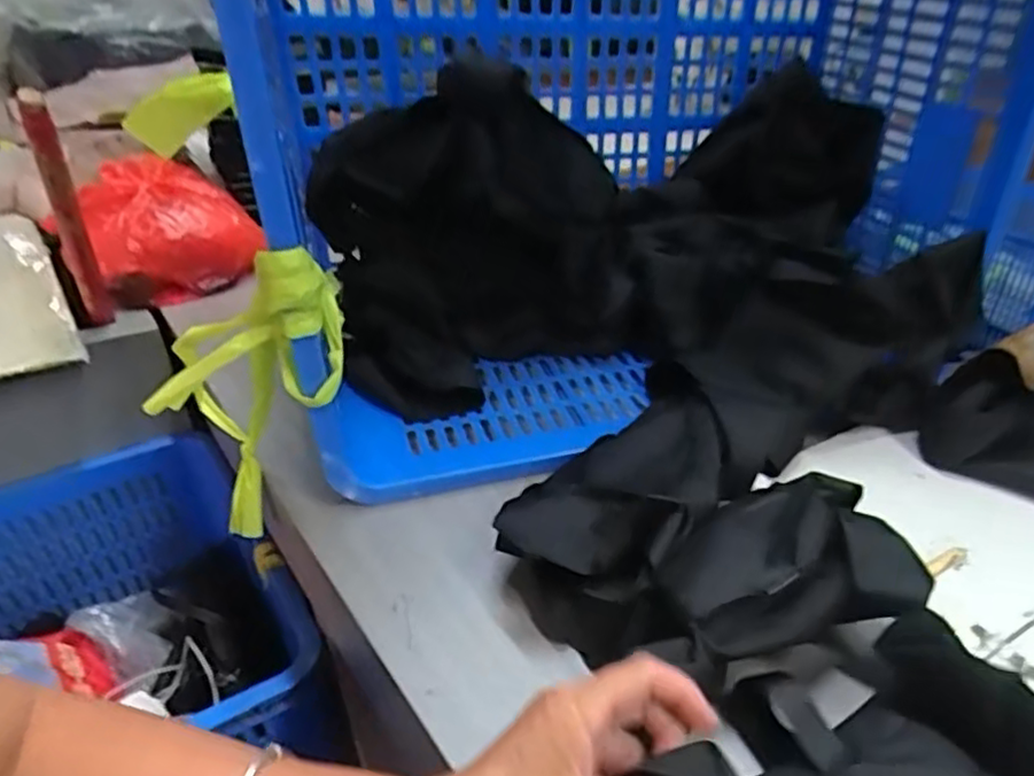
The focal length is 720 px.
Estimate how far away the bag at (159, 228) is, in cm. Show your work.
Opposite edges: (85, 228), (262, 230)
Real span ≈ 21.2 cm
Span in pixels = √((262 − 85)² + (230 − 228)²) = 177 px
Depth = focal length × real span ÷ span in pixels = 720 × 21.2 ÷ 177 = 86.2 cm
